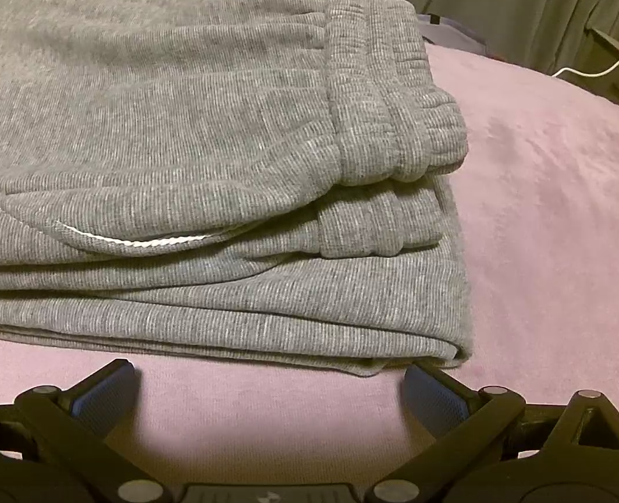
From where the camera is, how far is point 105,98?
0.552 ft

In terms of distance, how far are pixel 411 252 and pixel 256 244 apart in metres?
0.055

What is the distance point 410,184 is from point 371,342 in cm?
5.6

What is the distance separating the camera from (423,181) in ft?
0.486

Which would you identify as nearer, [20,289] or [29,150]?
[20,289]

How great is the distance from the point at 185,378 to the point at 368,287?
0.069 metres

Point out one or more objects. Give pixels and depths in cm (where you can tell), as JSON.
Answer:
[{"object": "white cable", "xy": [590, 75]}, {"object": "blanket", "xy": [555, 215], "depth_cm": 24.6}]

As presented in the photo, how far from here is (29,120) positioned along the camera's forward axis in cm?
15.3

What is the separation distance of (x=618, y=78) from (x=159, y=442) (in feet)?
4.252

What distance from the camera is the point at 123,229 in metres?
0.115

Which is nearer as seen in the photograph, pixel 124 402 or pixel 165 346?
pixel 124 402

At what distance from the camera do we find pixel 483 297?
0.620ft

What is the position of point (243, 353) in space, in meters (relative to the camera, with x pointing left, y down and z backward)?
(0.022, 0.034, -0.138)

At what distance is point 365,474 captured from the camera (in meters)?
0.129

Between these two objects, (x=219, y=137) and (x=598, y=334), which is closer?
(x=219, y=137)

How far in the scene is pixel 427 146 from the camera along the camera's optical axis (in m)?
0.132

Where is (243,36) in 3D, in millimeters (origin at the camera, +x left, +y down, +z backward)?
(28, -96, -174)

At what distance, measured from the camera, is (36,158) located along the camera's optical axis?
14.1cm
